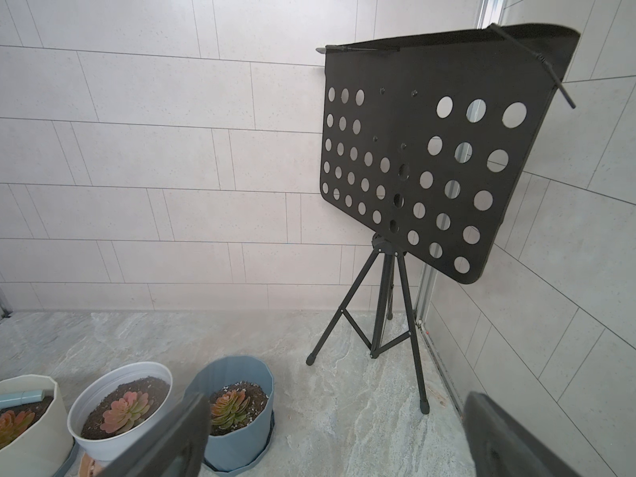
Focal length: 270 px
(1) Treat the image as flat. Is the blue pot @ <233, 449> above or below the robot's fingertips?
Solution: below
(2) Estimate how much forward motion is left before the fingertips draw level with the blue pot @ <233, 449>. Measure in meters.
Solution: ~0.169 m
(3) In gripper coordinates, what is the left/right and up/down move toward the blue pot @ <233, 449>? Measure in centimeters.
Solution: left: 15.3 cm, then down: 33.2 cm
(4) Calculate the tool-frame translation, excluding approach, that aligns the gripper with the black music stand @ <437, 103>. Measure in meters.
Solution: right: 0.131 m, then up: 0.095 m
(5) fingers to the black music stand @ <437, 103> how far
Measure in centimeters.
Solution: ~37.1 cm
